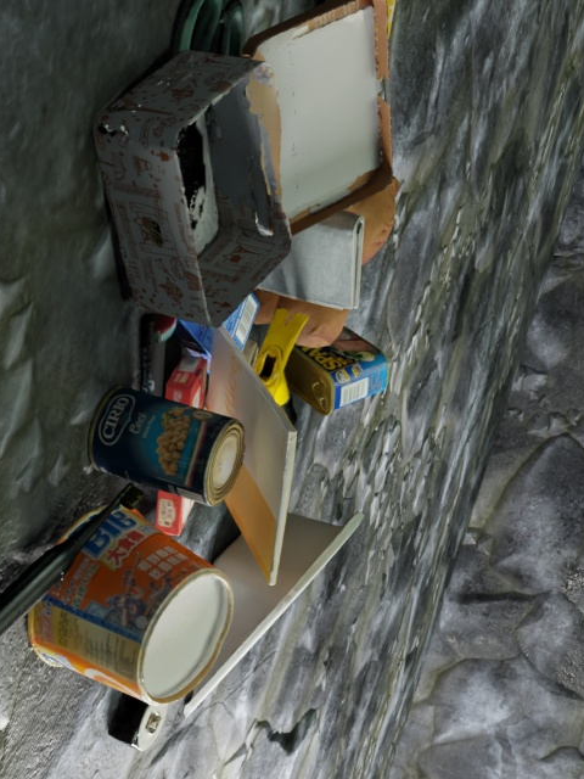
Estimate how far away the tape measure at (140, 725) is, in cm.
114.2
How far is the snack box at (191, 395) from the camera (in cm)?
103.2
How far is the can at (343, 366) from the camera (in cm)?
124.9
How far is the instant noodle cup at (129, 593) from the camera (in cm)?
92.3
